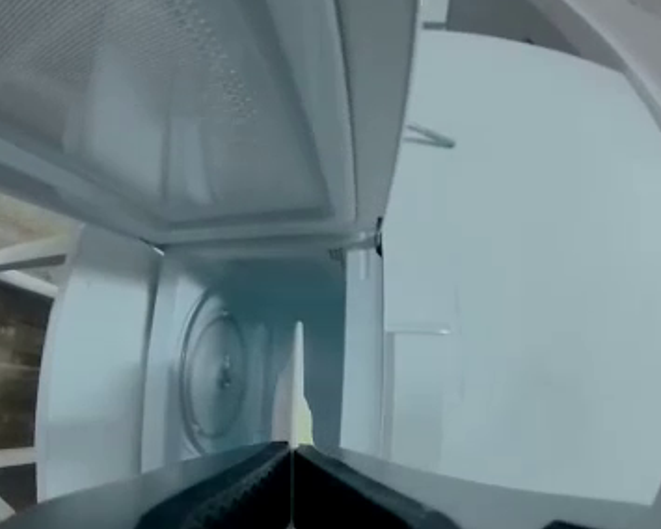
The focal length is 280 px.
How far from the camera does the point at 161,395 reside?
228 millimetres

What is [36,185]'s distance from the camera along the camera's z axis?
0.125 metres

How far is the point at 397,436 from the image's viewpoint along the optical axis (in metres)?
0.463

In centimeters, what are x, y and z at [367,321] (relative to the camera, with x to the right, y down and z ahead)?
(3.2, 4.7, 23.5)

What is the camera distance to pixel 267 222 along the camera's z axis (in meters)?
0.234

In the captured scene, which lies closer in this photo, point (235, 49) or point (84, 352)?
point (235, 49)

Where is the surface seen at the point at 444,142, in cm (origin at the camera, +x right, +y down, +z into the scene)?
(32.6, -35.1, 78.1)

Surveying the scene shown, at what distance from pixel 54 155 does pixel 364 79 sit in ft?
0.549

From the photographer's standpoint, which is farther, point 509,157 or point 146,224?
point 509,157

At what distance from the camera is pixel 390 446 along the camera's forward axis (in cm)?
45.7

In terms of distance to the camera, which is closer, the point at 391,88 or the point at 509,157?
the point at 391,88

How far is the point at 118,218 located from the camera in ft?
0.651

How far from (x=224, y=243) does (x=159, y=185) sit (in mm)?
107

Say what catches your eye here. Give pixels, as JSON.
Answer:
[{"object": "plate", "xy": [296, 366]}]

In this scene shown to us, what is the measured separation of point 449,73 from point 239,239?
1063mm

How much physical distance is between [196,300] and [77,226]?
0.145m

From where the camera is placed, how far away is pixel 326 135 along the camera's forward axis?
0.128 m

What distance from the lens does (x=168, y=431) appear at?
0.222 meters
